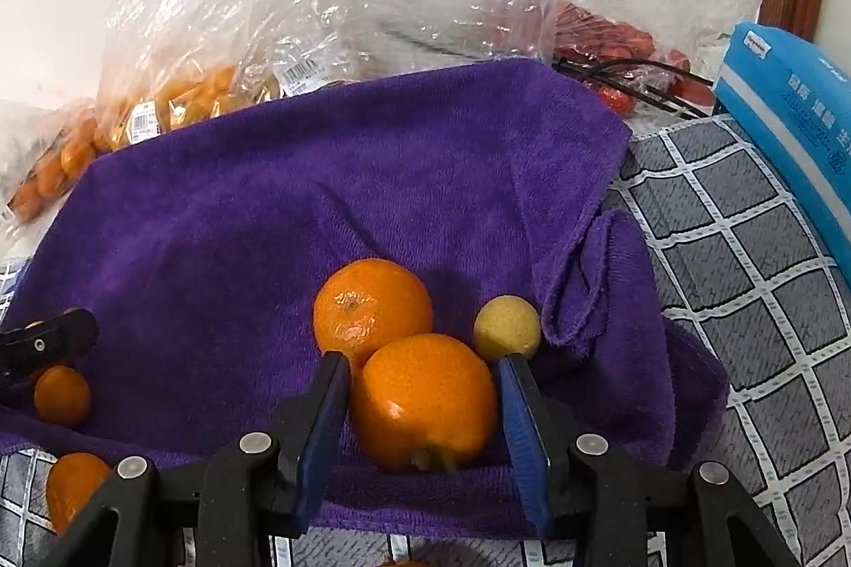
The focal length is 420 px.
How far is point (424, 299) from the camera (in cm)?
13.9
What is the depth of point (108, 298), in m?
0.20
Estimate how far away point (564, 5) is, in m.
0.26
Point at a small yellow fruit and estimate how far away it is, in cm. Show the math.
Position in the image: (505, 327)
Opposite edges: (473, 331), (540, 324)
Apparent size = sqrt((540 - 473)**2 + (331 - 324)**2) = 67 px
Physical size ~ 2.2 cm
Depth = focal length * physical size / apparent size = 420 * 2.2 / 67 = 13.8 cm
